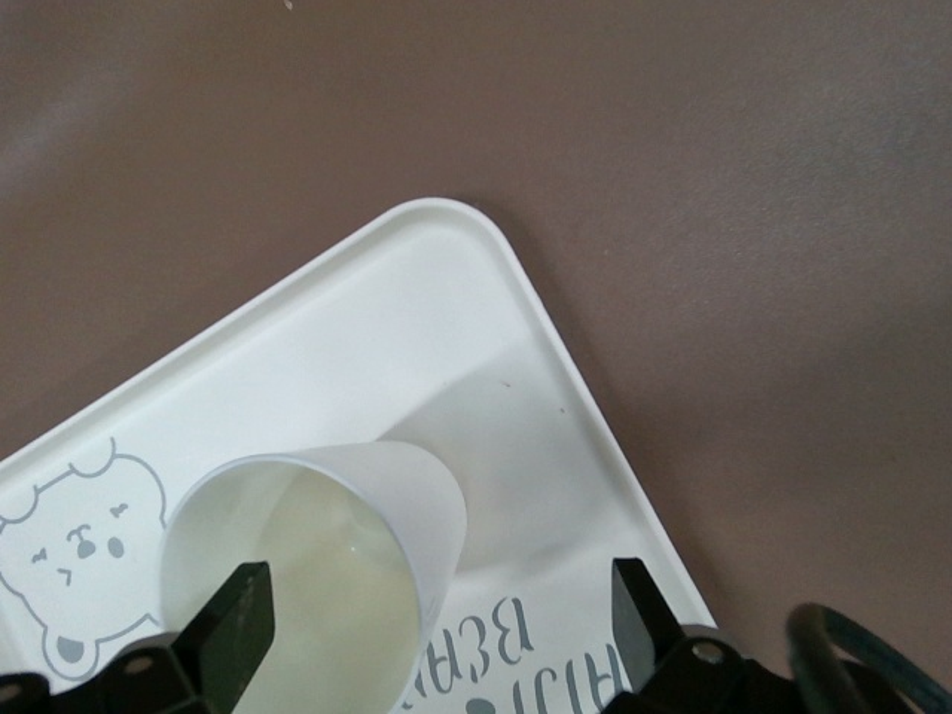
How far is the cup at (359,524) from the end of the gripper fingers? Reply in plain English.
0.07 m in a straight line.
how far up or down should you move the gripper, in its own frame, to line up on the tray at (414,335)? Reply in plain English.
You'd move 0.06 m up.
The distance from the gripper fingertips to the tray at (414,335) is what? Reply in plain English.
0.09 m from the fingertips.
